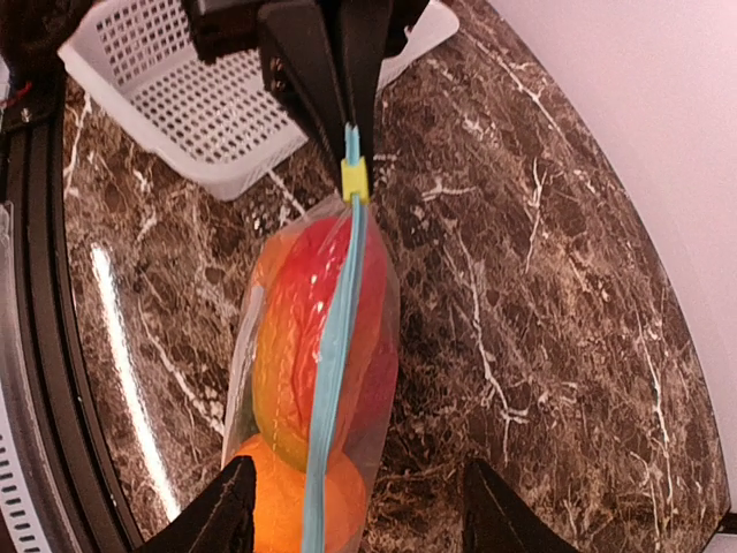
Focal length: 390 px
What's the camera depth reading for the surface at (648, 166)?
A: 98.7 centimetres B: 47.3 centimetres C: 22.6 centimetres
Answer: B
Report the depth value at the surface at (382, 213).
A: 59.2 centimetres B: 37.2 centimetres
Answer: B
Estimate how far the surface at (382, 213) lies from the surface at (516, 91) in the physical scene.
A: 66.8 centimetres B: 32.4 centimetres
Answer: B
Depth check: which is nearer the camera, the surface at (367, 176) or the surface at (536, 114)?
A: the surface at (536, 114) B: the surface at (367, 176)
Answer: B
Give me the depth of the surface at (400, 38).
A: 35.6 centimetres B: 3.6 centimetres C: 16.5 centimetres D: 7.7 centimetres
Answer: C
Would the surface at (228, 500) be farther from the viewpoint than the surface at (516, 91)?
A: No B: Yes
Answer: A
Please estimate how far the surface at (400, 38) lies from the surface at (536, 114).
A: 68.7 centimetres B: 25.9 centimetres C: 42.1 centimetres D: 111.9 centimetres
Answer: C
What's the straight distance from the surface at (648, 166) over to the surface at (367, 176)?
A: 56.8 centimetres B: 28.8 centimetres
Answer: A
